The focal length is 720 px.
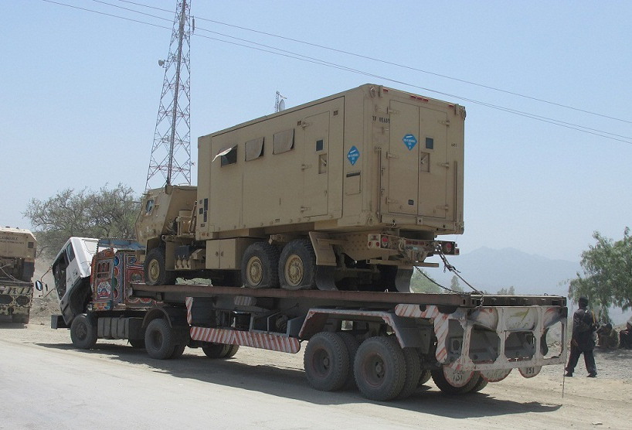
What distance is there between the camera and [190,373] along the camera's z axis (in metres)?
13.4

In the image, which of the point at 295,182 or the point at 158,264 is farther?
the point at 158,264

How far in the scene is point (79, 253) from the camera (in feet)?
61.3

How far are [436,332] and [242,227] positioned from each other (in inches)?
197

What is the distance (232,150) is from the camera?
13.9 meters

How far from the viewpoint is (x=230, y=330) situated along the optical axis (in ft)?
44.9

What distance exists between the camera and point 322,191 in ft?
38.5

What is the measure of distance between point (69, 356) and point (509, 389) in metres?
8.84

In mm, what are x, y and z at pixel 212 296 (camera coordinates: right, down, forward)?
(-2098, 1658, 14703)

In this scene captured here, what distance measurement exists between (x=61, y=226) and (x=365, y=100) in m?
34.0

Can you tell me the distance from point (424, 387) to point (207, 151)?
21.0 ft

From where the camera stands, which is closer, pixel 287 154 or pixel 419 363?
pixel 419 363

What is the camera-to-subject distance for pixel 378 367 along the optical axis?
10500mm

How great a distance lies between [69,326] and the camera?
18938 millimetres

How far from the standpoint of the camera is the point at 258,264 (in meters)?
13.1

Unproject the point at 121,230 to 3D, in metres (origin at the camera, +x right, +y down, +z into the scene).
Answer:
(-10.36, 0.80, 38.53)

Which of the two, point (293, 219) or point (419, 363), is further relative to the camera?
point (293, 219)

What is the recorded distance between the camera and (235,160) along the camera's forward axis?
13.9m

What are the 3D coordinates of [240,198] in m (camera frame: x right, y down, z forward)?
(-1.42, -0.31, 13.65)

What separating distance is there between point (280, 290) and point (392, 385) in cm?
302

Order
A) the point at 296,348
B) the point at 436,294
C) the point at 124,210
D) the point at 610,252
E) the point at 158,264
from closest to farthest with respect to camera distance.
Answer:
the point at 436,294, the point at 296,348, the point at 158,264, the point at 610,252, the point at 124,210

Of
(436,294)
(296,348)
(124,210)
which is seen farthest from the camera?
(124,210)

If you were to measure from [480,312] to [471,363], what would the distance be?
26.5 inches
